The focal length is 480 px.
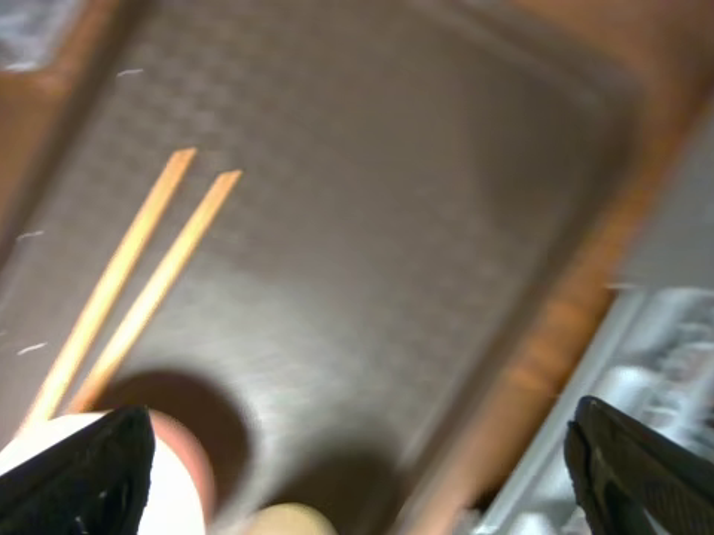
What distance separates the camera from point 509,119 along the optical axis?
0.274 meters

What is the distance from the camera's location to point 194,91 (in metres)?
0.289

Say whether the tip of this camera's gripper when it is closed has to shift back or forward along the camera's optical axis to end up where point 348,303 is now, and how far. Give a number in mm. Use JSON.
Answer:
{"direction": "forward", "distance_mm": 189}

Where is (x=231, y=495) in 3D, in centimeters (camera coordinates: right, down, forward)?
(-7.6, 13.9, 29.2)

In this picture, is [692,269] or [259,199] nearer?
[692,269]

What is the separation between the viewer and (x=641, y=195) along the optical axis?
0.268m

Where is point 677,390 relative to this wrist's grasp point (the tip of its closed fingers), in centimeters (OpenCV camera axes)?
(12.7, 1.4, 9.4)

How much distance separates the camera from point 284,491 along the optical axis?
289 mm

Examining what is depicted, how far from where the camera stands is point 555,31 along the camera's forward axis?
0.885 feet

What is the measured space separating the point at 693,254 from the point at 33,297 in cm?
36.5

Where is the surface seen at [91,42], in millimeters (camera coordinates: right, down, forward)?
(-164, -139, 294)

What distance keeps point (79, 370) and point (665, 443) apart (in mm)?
317

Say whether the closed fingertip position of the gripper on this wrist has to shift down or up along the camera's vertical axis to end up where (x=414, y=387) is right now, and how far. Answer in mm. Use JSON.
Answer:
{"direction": "down", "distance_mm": 35}

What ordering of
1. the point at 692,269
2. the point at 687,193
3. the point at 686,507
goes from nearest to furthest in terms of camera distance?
the point at 686,507, the point at 692,269, the point at 687,193

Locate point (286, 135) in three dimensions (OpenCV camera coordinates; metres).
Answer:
(-0.042, -0.078, 0.285)

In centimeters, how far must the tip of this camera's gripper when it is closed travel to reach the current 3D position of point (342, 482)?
21.2

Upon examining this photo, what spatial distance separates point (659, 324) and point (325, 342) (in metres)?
0.170

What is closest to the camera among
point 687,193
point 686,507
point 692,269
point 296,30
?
point 686,507

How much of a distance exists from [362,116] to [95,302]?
7.82 inches

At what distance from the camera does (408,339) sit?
0.281m

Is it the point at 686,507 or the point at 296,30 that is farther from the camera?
the point at 296,30

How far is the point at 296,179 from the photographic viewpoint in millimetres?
285

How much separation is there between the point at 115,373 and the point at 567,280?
0.904 feet

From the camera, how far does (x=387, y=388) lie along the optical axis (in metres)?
0.283

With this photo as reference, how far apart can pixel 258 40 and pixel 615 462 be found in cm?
28.4

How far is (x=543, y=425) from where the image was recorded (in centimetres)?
26.4
